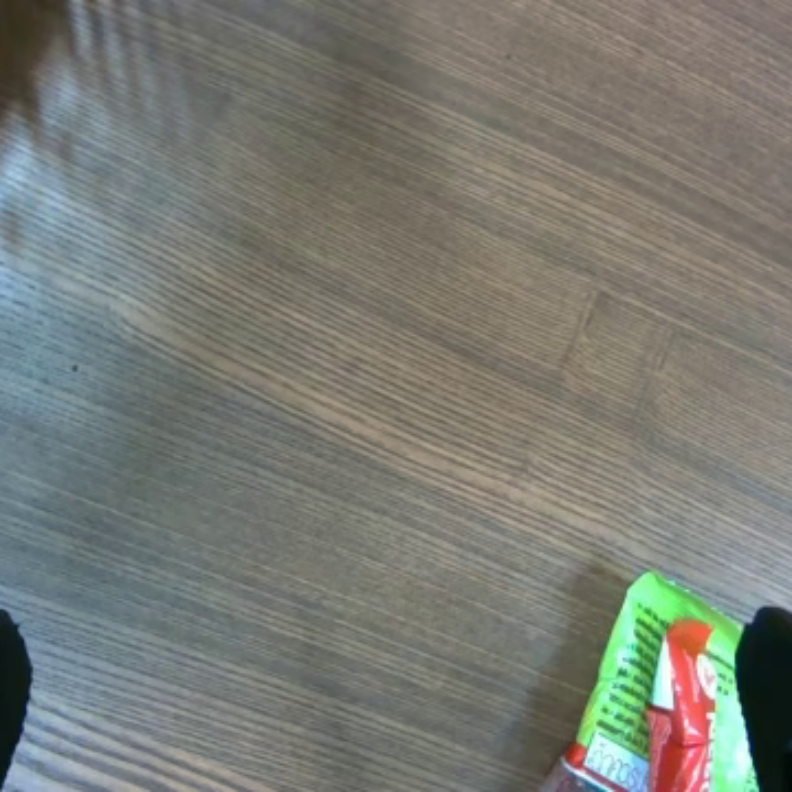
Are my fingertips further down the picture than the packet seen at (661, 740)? No.
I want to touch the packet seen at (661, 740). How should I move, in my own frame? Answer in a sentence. The TCP reaches the packet seen at (661, 740) after a tool-frame translation of 0.095 m right, 0.143 m down and 0.099 m forward.
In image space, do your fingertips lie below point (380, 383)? Yes.
